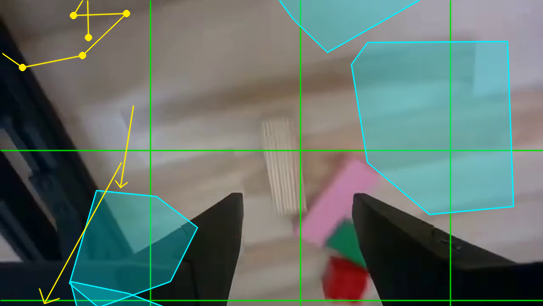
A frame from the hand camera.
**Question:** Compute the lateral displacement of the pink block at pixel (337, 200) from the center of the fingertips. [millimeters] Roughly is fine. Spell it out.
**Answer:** right: thirty-seven millimetres

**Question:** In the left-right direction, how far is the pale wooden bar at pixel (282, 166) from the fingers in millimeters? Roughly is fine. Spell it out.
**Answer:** left: four millimetres

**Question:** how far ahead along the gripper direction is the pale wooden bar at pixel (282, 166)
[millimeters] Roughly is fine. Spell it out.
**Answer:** ninety-one millimetres

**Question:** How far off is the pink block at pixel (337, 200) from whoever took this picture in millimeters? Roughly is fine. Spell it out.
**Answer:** two hundred eight millimetres

